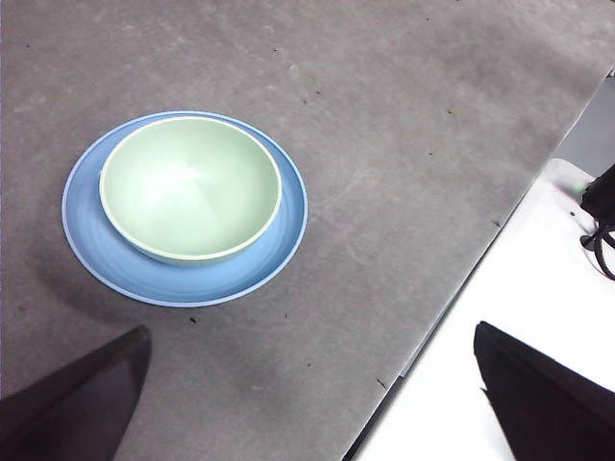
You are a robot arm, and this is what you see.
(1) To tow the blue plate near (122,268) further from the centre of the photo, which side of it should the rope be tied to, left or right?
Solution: Left.
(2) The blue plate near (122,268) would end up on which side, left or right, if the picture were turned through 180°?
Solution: Right.
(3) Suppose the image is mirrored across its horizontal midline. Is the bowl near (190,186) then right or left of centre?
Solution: Left.
